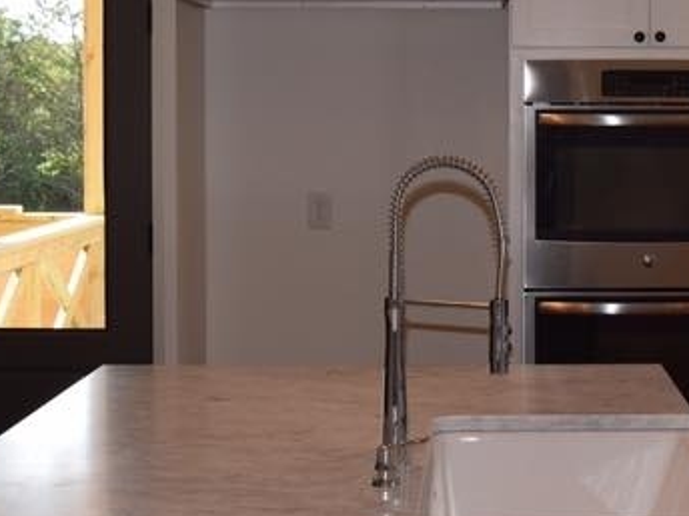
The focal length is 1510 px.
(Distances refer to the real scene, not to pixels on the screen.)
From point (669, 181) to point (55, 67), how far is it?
1.96 meters

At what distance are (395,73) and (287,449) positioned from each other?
8.57 ft

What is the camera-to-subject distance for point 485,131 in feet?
15.6

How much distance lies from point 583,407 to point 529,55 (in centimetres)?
177

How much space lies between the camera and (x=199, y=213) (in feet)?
15.7

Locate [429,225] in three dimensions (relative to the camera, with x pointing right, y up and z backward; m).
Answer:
(0.27, 0.10, -4.81)

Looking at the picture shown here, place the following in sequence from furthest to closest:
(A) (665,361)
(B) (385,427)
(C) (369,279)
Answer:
(C) (369,279) → (A) (665,361) → (B) (385,427)

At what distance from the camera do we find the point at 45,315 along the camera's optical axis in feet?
16.2

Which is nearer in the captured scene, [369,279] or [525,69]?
[525,69]

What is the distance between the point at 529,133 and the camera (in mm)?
4109

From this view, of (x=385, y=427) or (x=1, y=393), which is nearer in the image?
(x=385, y=427)

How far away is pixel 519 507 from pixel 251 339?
2.49m

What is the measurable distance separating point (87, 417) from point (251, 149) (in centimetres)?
232

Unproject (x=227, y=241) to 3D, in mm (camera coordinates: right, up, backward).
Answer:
(-364, 56, -4901)

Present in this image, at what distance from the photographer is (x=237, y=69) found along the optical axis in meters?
4.84

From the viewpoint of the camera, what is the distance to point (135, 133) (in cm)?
477

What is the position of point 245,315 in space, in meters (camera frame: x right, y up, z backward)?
(-0.31, -0.18, -4.92)

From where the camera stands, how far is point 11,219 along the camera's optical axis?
4.91 meters

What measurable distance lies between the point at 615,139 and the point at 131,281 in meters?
1.62

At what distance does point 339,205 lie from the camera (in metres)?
4.85

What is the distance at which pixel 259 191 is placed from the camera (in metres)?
4.88

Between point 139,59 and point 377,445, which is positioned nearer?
point 377,445

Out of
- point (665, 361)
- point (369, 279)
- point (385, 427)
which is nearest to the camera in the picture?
point (385, 427)
